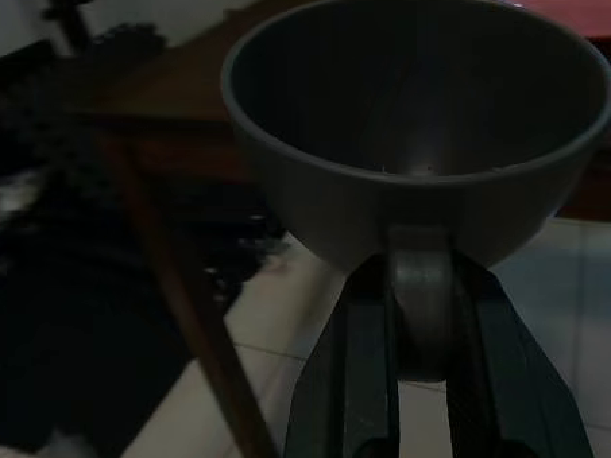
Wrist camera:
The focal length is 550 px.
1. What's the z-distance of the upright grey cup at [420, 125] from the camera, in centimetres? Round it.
18
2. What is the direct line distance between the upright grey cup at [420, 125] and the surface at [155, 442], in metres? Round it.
0.94
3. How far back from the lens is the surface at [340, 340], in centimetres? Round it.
8
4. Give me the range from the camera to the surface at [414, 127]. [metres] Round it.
0.18
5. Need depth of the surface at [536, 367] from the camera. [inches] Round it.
3
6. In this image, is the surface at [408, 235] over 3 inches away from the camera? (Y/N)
Y
